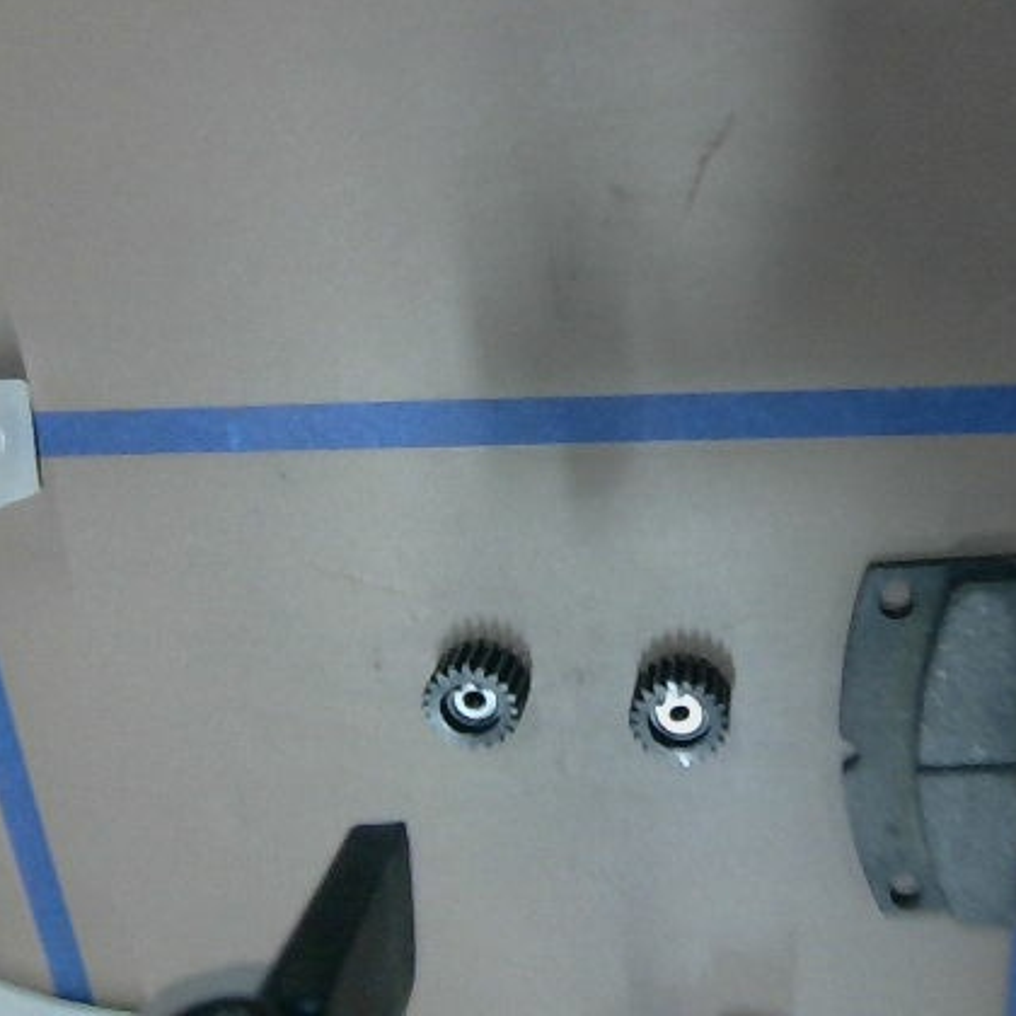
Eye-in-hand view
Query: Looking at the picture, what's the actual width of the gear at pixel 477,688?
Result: Around 2.0cm, I'd say.
